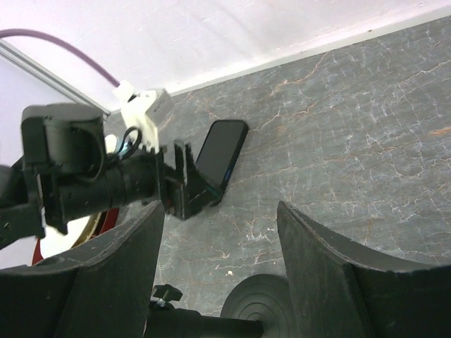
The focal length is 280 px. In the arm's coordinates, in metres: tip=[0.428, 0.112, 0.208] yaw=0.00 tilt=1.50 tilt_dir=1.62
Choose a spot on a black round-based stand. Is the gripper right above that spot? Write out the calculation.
Black round-based stand: pixel (261, 298)
Spot straight below the gripper: (330, 280)
Gap right in the image: about -0.073 m
Gap up in the image: about -0.011 m
Image right, in the arm's axes = (cos(yaw), sin(yaw)) = (cos(0.00), sin(0.00)) = (1.000, 0.000)
Image up, in the arm's axes = (-sin(yaw), cos(yaw)) = (0.000, 1.000)
Move = gap right * image right + gap up * image up = -0.073 * (1.000, 0.000) + (-0.011) * (0.000, 1.000) = (-0.073, -0.011) m
Goal = tip + move = (0.428, 0.112) + (-0.073, -0.011) = (0.355, 0.101) m
Distance to move = sqrt((-0.073)^2 + (-0.011)^2) = 0.074 m
Lined up (within 0.02 m)? 0.074 >= 0.02, so no
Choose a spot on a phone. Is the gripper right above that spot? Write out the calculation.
Phone: pixel (226, 136)
Spot straight below the gripper: (330, 280)
Gap right in the image: about -0.114 m
Gap up in the image: about 0.245 m
Image right, in the arm's axes = (cos(yaw), sin(yaw)) = (cos(0.00), sin(0.00)) = (1.000, 0.000)
Image up, in the arm's axes = (-sin(yaw), cos(yaw)) = (0.000, 1.000)
Move = gap right * image right + gap up * image up = -0.114 * (1.000, 0.000) + 0.245 * (0.000, 1.000) = (-0.114, 0.245) m
Goal = tip + move = (0.428, 0.112) + (-0.114, 0.245) = (0.314, 0.357) m
Distance to move = sqrt((-0.114)^2 + 0.245^2) = 0.270 m
Lined up (within 0.02 m)? 0.270 >= 0.02, so no
